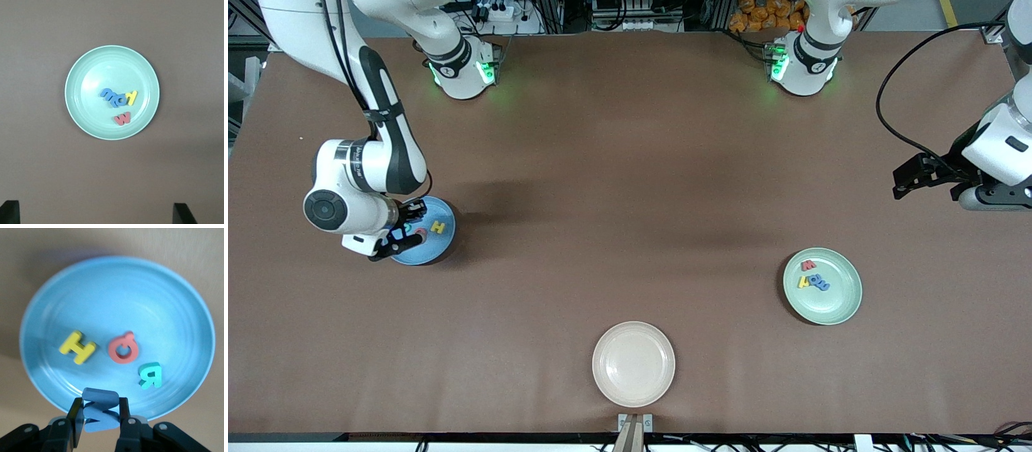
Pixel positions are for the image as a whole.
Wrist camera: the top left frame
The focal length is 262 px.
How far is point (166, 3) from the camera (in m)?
0.555
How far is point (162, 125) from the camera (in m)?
0.581
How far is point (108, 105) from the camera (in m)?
0.574
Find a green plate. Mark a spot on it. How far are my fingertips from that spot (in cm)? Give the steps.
Where the fingertips would meet: at (96, 215), depth ≈ 16.4 cm
Green plate: at (91, 67), depth ≈ 56.5 cm
Forward = object depth - fingertip depth = 56.5 - 16.4 = 40.1 cm
Right of the fingertips ≈ -3.6 cm
Down from the fingertips ≈ -16.9 cm
Distance = √(forward² + right² + down²) = √(40.1² + (-3.6)² + (-16.9)²) = 43.7 cm
